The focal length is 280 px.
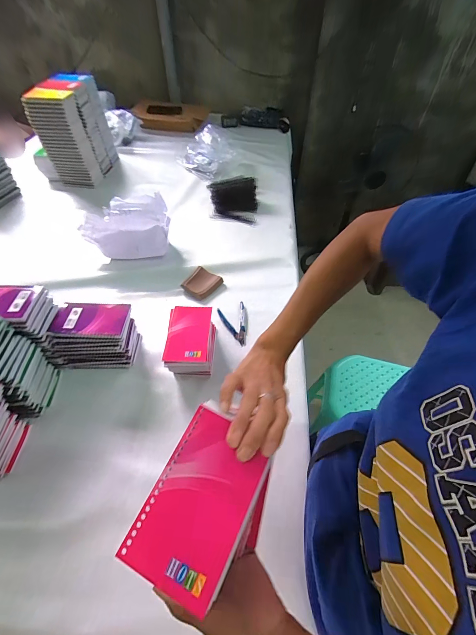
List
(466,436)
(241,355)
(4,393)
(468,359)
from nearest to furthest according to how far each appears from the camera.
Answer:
(466,436)
(468,359)
(4,393)
(241,355)

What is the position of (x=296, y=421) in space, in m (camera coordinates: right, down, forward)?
(0.116, 0.205, 0.556)

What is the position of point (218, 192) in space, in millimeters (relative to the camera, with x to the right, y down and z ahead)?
(-67, -433, 973)

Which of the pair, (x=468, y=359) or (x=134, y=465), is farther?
(x=134, y=465)

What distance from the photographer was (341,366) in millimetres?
911

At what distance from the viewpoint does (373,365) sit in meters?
0.91

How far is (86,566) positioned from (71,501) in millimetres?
97

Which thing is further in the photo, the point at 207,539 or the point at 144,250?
the point at 144,250

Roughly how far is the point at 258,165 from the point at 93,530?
54.07 inches

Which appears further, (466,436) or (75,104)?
(75,104)

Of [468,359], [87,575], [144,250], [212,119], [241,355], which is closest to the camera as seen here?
[468,359]

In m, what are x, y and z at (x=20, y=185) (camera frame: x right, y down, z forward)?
(-0.883, -0.536, 1.142)

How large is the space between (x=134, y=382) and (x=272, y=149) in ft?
4.33

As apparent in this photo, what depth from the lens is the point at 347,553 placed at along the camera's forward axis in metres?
0.31

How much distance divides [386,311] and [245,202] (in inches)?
45.69

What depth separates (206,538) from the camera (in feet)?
0.76

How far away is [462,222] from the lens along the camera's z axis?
0.836ft

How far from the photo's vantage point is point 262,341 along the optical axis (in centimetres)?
38.1

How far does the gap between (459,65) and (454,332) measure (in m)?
2.64

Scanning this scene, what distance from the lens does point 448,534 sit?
18.3 centimetres

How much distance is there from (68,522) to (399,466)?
51.0 centimetres

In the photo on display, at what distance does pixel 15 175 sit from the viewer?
116.8 cm

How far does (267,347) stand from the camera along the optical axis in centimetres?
37.2
